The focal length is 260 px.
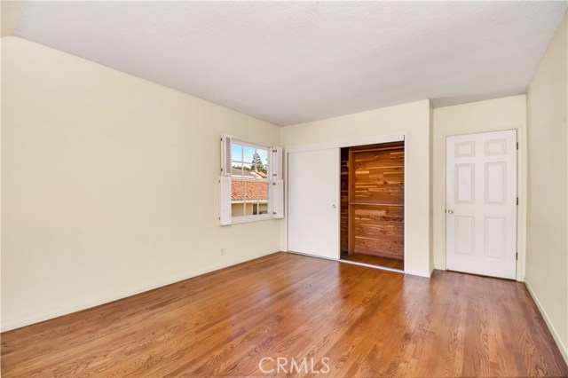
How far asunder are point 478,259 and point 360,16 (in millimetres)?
3624

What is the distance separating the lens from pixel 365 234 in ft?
16.8

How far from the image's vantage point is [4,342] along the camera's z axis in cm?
203

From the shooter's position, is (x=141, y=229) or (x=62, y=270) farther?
(x=141, y=229)

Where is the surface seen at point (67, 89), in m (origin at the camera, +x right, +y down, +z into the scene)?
(-2.07, -0.95, 2.51)

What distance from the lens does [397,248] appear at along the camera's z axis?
475 centimetres

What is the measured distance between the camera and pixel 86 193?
262 centimetres

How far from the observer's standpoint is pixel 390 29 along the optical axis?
2.07m

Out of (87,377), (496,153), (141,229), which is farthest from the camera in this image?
(496,153)

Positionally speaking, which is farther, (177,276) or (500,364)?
(177,276)

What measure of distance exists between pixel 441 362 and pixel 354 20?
2539mm

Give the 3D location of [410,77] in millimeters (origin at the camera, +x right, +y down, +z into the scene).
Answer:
(1414, -1245, 2932)

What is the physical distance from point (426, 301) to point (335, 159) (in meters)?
2.50

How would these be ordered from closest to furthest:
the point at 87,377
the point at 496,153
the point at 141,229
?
1. the point at 87,377
2. the point at 141,229
3. the point at 496,153

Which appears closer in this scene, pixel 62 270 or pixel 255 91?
pixel 62 270

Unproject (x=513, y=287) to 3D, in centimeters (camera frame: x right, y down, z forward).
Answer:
(283, 121, 324)

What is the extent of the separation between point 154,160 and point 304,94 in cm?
207

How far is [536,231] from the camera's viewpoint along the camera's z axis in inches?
111

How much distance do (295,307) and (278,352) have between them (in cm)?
76

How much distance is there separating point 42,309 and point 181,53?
2653 mm

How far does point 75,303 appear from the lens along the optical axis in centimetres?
255

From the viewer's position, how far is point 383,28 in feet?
6.77

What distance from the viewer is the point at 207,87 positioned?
3277mm
